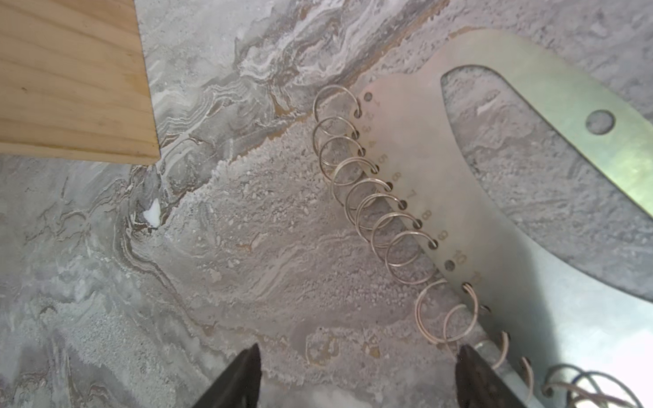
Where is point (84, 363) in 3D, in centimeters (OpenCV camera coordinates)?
(-21.2, 13.1, 29.4)

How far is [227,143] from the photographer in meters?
0.192

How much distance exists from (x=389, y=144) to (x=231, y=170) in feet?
0.339

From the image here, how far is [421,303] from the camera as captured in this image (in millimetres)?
128

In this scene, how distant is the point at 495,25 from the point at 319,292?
5.39 inches

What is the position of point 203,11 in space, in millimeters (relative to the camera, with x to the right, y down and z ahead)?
(-80, -119, 202)

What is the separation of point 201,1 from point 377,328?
21.9cm

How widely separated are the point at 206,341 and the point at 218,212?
0.078 m

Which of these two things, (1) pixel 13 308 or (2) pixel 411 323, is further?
(1) pixel 13 308

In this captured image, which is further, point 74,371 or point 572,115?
point 74,371

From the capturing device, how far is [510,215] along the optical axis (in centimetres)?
10.8

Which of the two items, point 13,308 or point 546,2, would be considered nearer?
point 546,2

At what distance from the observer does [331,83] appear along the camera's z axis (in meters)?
0.150

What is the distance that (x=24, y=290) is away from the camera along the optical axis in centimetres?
36.7

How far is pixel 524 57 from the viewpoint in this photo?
0.104m

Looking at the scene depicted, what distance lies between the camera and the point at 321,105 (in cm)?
15.4

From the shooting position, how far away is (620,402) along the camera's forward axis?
0.301 feet

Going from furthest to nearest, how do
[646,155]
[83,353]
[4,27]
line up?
[83,353]
[4,27]
[646,155]

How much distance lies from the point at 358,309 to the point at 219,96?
5.80 inches

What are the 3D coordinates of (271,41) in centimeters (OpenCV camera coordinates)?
(-3.0, -8.7, 17.1)

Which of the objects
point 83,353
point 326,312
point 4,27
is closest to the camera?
point 326,312

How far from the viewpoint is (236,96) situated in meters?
0.187

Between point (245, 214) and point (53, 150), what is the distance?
0.110 meters
